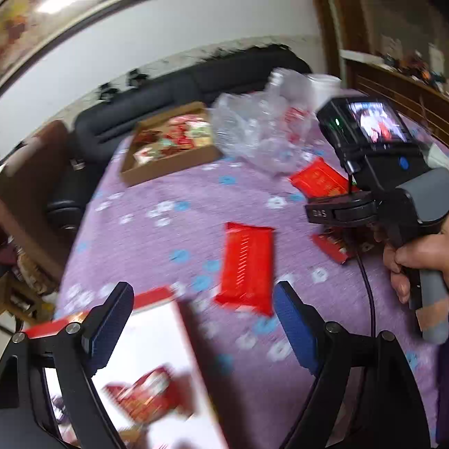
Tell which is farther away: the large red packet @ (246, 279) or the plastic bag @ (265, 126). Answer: plastic bag
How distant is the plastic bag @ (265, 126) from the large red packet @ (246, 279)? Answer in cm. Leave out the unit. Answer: 28
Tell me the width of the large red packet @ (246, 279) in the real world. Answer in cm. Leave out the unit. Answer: 5
